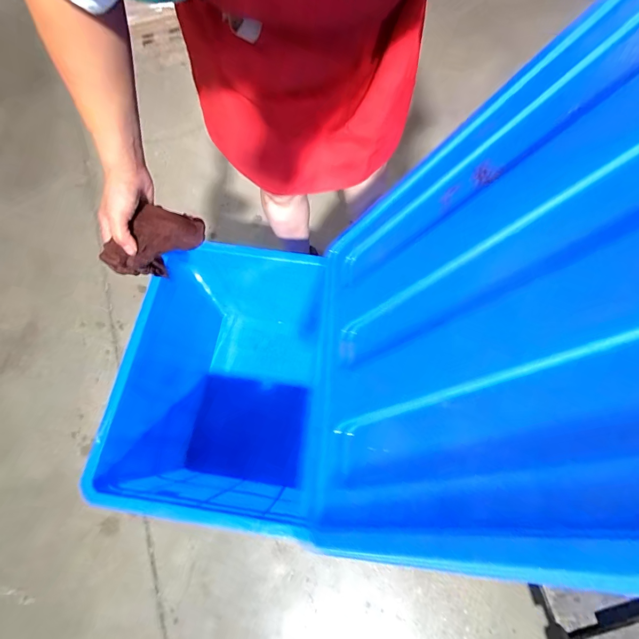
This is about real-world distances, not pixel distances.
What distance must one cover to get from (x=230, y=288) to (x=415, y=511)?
0.721 m

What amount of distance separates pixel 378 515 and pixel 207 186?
1203mm

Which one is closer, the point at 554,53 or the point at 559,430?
the point at 559,430

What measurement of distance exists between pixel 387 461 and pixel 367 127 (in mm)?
514

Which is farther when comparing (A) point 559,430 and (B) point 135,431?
(B) point 135,431

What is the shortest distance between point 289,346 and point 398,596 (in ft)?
2.197

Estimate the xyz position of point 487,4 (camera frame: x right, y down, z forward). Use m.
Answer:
(0.630, -1.183, 1.285)

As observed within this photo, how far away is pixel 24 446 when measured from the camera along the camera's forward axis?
0.926 m

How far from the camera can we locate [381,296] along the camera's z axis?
497 millimetres

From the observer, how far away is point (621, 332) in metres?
0.227

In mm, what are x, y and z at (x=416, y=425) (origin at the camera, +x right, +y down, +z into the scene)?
(102, 112, 362)

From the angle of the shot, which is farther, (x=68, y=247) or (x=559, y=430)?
(x=68, y=247)

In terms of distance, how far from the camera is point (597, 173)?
0.960 feet

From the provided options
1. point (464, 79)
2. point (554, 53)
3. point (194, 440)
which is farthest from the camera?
point (464, 79)

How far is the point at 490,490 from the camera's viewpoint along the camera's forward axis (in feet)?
0.865

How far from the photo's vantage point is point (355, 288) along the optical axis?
559 millimetres

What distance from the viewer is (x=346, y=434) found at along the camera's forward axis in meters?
0.436

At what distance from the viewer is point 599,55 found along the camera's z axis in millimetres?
339

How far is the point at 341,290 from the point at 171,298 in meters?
0.376

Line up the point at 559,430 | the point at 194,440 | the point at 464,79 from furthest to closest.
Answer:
the point at 464,79
the point at 194,440
the point at 559,430

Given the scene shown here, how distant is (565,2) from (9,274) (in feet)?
6.991

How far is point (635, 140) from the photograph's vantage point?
0.906 feet

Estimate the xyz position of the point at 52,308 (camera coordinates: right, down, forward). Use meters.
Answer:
(-0.833, -0.036, 1.065)
